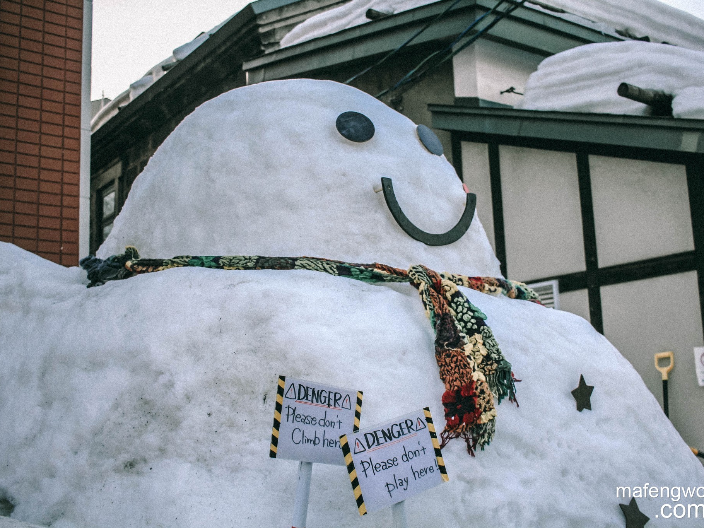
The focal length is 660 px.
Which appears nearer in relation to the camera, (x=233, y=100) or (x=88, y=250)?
(x=233, y=100)

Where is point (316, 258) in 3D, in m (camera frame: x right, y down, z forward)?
(-0.18, -0.03, 3.40)

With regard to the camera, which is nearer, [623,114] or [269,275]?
[269,275]

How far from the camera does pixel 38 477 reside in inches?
119

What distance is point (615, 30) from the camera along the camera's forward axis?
434 inches

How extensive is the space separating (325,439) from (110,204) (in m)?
12.3

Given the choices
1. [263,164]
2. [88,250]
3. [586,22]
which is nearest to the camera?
[263,164]

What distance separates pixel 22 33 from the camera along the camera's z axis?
7065 mm

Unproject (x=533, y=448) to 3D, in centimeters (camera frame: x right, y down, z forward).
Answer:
(84, 85, 306)

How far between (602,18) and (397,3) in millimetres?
3675

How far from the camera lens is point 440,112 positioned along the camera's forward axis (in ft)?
29.0

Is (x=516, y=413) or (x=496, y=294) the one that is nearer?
(x=516, y=413)

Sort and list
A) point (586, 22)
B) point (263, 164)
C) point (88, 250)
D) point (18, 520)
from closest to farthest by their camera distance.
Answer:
point (18, 520) < point (263, 164) < point (88, 250) < point (586, 22)

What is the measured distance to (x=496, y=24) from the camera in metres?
9.28

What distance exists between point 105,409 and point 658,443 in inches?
110

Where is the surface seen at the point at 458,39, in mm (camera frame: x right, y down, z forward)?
(1152, -2434, 7198)

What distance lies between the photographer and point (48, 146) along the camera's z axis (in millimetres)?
7045

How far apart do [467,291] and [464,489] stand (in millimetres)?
1172

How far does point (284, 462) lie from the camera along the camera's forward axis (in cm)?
279

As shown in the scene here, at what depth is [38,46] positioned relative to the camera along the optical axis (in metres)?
7.15

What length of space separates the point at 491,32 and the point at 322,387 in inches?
310

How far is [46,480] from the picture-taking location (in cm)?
299

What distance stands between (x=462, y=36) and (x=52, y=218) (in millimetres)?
4735
